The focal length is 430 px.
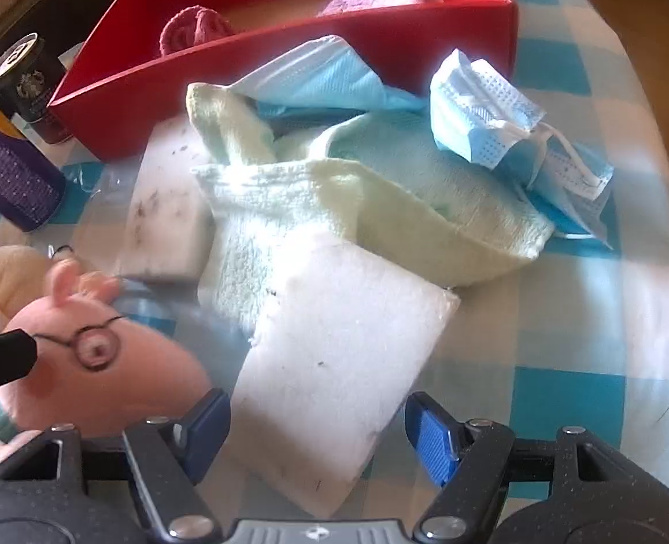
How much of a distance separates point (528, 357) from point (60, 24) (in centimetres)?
71.1

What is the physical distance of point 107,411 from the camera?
14.6 centimetres

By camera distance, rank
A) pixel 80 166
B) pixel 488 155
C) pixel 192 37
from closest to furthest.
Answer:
pixel 488 155
pixel 192 37
pixel 80 166

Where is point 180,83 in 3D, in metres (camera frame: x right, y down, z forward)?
(-0.086, -0.108, 0.218)

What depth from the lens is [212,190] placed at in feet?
0.592

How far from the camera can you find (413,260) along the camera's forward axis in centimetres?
16.8

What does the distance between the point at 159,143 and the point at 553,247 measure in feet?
0.712

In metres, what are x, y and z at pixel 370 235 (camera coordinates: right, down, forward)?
(0.014, -0.014, 0.161)

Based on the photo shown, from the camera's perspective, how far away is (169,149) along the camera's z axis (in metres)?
0.221

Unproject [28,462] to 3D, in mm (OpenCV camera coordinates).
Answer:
(-60, 36, 63)

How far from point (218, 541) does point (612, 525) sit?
60 millimetres

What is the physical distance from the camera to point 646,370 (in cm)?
15.3

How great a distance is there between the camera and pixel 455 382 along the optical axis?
172mm

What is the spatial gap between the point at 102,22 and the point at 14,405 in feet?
0.953

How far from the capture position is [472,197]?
189mm

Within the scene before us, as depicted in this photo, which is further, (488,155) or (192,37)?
(192,37)

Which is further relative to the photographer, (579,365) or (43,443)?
(579,365)

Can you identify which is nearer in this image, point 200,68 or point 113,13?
point 200,68

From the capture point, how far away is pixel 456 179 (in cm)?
19.1

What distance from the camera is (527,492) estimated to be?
5.44 inches

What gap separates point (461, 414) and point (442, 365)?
0.073ft

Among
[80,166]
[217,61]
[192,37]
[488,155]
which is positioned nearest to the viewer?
[488,155]
